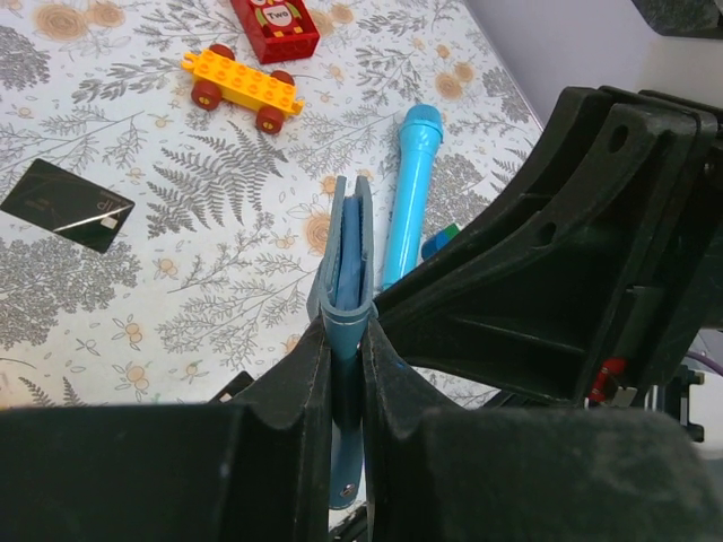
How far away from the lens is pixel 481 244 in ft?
0.548

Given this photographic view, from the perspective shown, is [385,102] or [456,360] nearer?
[456,360]

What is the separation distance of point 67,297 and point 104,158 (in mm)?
128

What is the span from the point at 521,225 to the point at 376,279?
0.298 metres

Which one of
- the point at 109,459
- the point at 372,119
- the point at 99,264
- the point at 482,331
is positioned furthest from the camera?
the point at 372,119

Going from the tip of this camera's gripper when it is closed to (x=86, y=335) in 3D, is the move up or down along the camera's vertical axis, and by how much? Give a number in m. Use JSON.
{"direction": "down", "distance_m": 0.030}

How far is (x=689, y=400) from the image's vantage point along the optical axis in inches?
14.12

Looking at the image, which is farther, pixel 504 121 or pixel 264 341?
pixel 504 121

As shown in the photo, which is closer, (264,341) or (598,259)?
(598,259)

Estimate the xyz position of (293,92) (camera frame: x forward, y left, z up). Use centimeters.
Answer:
(44.3, 6.0, 18.4)

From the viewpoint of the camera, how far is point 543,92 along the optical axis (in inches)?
25.16

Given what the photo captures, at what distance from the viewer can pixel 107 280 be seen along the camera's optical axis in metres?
0.364

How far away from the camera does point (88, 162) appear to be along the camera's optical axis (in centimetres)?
38.3

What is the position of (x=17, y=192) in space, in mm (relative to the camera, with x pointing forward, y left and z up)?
(356, 274, 67)

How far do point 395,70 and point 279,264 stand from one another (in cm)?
29.8

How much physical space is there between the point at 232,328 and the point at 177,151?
0.175m

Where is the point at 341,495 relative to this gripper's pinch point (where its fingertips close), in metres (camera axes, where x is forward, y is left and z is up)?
(0.008, 0.002, -0.060)

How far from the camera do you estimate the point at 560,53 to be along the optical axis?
59.8 centimetres

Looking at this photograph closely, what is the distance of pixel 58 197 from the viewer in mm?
366

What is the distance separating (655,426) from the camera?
0.033 m

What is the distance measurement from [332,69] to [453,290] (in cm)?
43.4

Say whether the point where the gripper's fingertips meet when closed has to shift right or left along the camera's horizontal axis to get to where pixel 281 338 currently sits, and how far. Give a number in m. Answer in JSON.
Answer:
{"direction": "left", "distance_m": 0.063}

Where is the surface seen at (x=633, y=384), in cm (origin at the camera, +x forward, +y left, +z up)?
(14.9, -9.5, -3.7)

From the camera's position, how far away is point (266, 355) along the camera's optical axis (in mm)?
396

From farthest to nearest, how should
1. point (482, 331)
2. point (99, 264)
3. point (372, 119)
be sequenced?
point (372, 119), point (99, 264), point (482, 331)

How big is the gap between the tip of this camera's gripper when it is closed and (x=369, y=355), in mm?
43

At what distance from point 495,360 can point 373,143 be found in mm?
380
